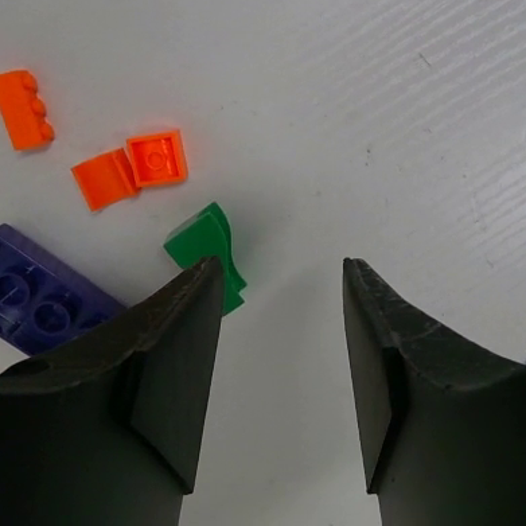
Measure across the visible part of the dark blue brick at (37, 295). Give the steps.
Real size ≈ 3.3 cm
Edges: (7, 340), (61, 262)
Size in the image = √((61 − 7)² + (340 − 262)²) = 95 px
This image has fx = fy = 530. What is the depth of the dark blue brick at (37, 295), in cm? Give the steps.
Depth = focal length × real size ÷ size in the image = 530 × 3.3 ÷ 95 = 18.4 cm
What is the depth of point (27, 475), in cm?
5.2
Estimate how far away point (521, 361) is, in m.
0.201
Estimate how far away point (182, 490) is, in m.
0.103
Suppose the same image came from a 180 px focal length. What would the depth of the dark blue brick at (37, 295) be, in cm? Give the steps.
Depth = focal length × real size ÷ size in the image = 180 × 3.3 ÷ 95 = 6.3 cm
